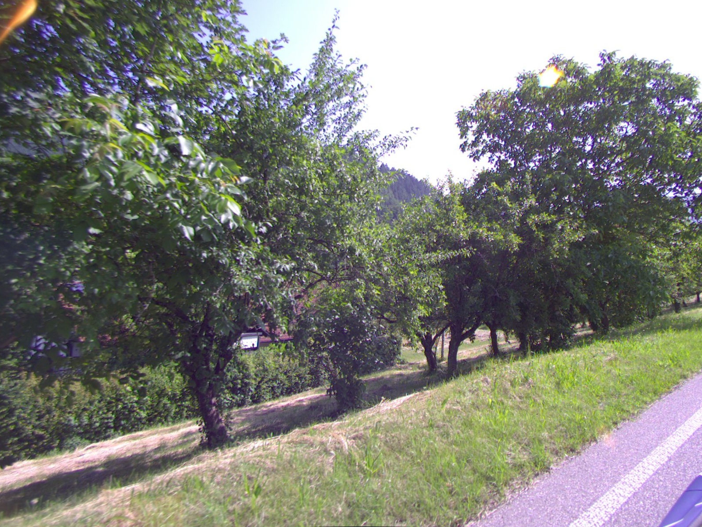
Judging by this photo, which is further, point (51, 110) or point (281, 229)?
point (281, 229)

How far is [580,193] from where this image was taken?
10.7m

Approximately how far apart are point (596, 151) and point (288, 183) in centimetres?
950

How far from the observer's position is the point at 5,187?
3425 mm

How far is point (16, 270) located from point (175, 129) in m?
1.73

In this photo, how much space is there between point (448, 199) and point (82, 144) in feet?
24.5

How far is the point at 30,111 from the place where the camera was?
3.17 metres

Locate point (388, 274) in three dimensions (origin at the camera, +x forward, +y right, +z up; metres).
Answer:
(7.50, 0.66, -0.18)

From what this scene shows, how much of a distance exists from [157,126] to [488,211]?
746 centimetres

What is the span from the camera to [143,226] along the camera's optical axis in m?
4.14

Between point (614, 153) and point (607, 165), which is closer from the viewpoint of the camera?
point (614, 153)

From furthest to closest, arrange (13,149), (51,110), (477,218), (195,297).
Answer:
(477,218) > (195,297) > (13,149) > (51,110)

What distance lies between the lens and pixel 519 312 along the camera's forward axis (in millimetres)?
9443

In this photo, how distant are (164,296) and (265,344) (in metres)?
30.9

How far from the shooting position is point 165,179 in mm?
3370

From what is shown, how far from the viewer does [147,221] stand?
3.85 m

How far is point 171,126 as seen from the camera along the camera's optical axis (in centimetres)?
352

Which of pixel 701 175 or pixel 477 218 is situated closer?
pixel 477 218

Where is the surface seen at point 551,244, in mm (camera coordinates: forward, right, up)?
(9108, 4257, 382)

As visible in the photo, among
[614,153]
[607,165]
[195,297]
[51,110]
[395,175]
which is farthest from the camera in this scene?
[607,165]

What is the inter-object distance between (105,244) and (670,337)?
30.8 ft

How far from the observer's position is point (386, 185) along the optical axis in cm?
599

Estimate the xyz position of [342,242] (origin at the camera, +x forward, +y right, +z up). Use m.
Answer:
(6.05, -0.12, 0.28)
